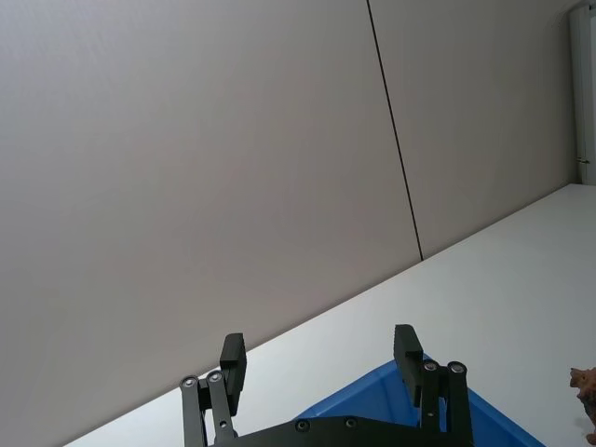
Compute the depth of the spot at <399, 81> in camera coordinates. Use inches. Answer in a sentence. The range from the camera to the spot at <399, 81> is 24.4 in.
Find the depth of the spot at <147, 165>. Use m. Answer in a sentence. The camera sees the spot at <147, 165> at a depth of 0.489 m.
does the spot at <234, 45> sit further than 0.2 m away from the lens Yes.
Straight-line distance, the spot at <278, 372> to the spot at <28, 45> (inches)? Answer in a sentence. The 3D distance between the spot at <278, 372> and the spot at <28, 45> comes to 20.0 in.
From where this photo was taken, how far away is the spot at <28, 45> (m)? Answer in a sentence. From where the picture was taken, the spot at <28, 45> is about 0.418 m away.
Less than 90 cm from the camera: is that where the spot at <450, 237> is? Yes.
